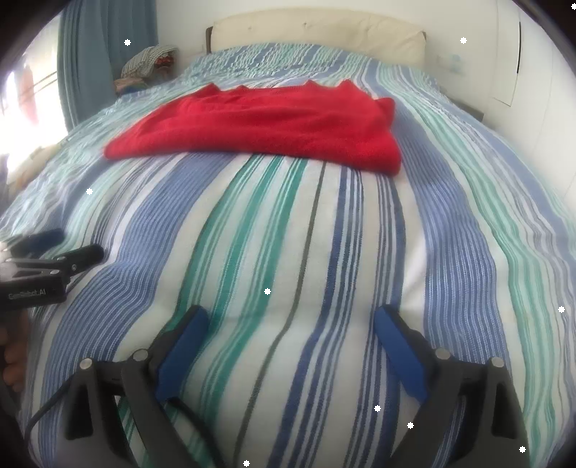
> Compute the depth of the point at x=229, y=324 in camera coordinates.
0.091 metres
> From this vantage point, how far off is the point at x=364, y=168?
0.151 metres
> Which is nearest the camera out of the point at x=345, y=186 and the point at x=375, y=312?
the point at x=375, y=312
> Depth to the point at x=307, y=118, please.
0.183 metres
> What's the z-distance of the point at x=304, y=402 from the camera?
0.069 metres
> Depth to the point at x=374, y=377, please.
0.075 metres
